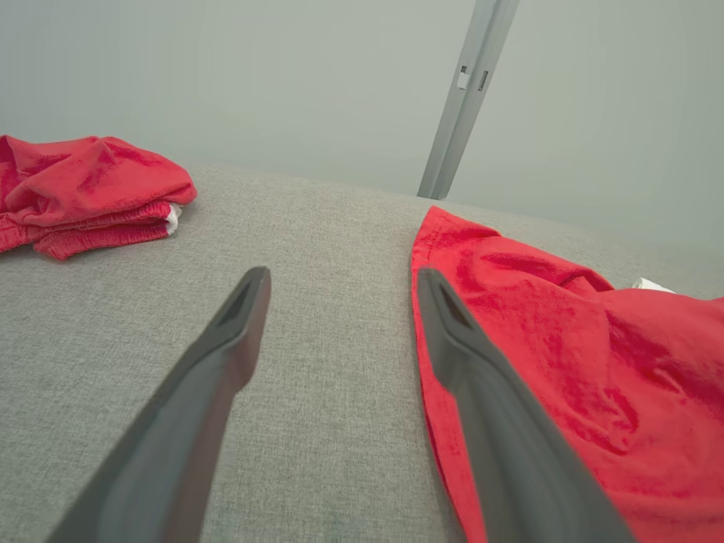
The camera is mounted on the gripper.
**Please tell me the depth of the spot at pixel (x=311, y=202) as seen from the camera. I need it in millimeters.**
About 367 millimeters.

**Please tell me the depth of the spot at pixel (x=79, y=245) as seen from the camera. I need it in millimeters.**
About 234 millimeters.

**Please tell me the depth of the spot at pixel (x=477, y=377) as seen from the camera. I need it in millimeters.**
About 76 millimeters.

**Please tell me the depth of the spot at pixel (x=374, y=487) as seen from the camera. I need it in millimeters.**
About 172 millimeters.

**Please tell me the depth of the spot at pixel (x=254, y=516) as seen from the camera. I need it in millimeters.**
About 153 millimeters.

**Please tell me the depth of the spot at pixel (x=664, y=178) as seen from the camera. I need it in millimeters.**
About 734 millimeters.

